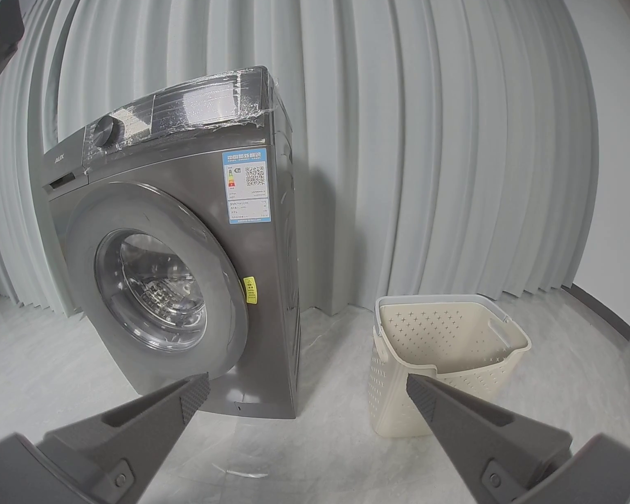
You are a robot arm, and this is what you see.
Where along the depth axis is the point at (119, 286), counting from the camera (mm)?
Answer:
395 mm
Which is the more faraway one, the point at (136, 245) or the point at (188, 396)?
Answer:
the point at (136, 245)
Tell me if the point at (338, 104) is beyond 400 mm from the camera. Yes or no?
Answer:
yes
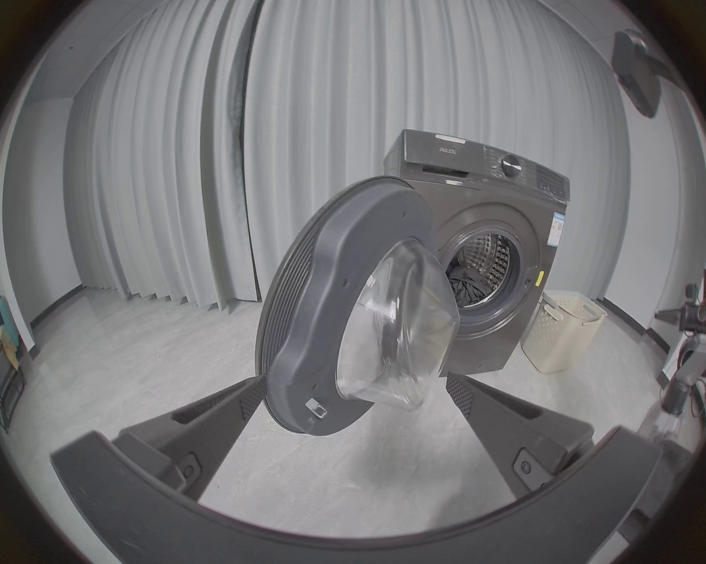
Where along the depth axis is the point at (474, 329), counting from the camera (mm)?
Answer:
593 mm
Which is the more faraway one, the point at (322, 348) or the point at (359, 147)?
Answer:
the point at (359, 147)
Tell me if the point at (419, 265) is beyond 500 mm from the camera. Yes or no?
Answer:
no
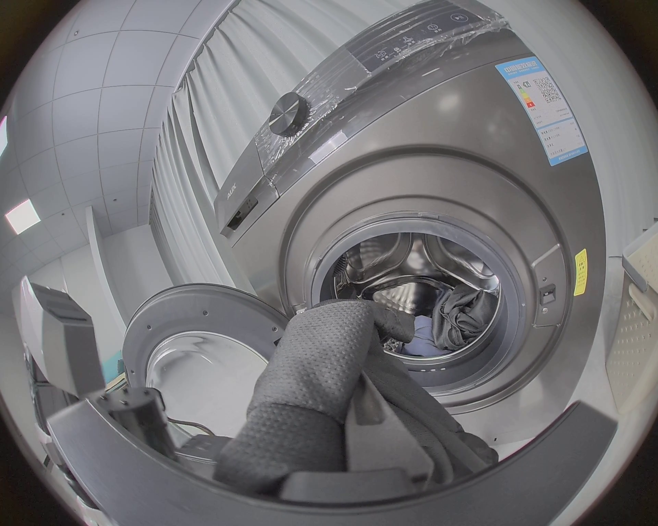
Where along the depth axis is the point at (475, 335), counting from the camera (mm)?
Answer:
266 mm
Which is the more faraway one, the point at (279, 326) or the point at (462, 154)?
Answer:
the point at (279, 326)
Tell me if the point at (271, 223) is beyond 100 mm from the camera. Yes or no?
Answer:
yes
